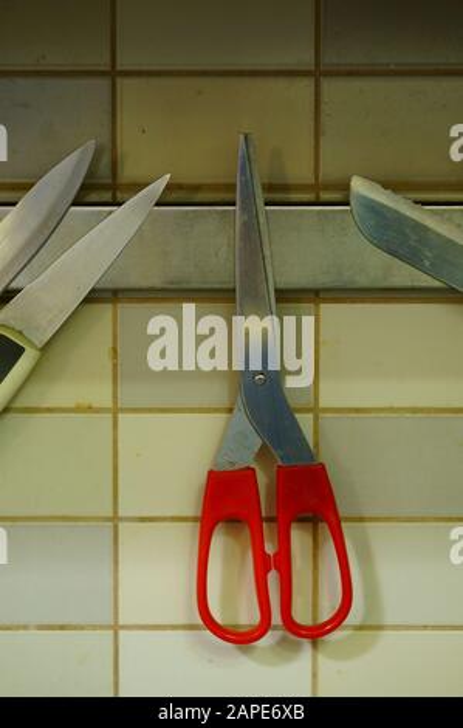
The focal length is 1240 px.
(1) If I'm looking through this camera, how far away is the scissors at (276,432)?
A) 592 millimeters
B) 294 millimeters
C) 1192 millimeters
Solution: A)
(2) Depth to the scissor blade at (260,305), please.
A) 590 millimeters
B) 185 millimeters
C) 330 millimeters
Solution: A)
(3) How far does the beige tile at (214,127) lie from the point of view of this shot?
A) 607 millimeters
B) 379 millimeters
C) 970 millimeters
Solution: A)
(4) What's the camera's distance to the white tile at (178,462)?
A) 622 millimeters
B) 283 millimeters
Solution: A)
(5) Give the depth of the red scissor handle at (322,505) relative to the camera.
A) 597 millimeters
B) 315 millimeters
Solution: A)
(6) What's the camera's distance to pixel (44,324)?
A) 597 millimeters
B) 1253 millimeters
C) 865 millimeters
D) 1815 millimeters
Solution: A)
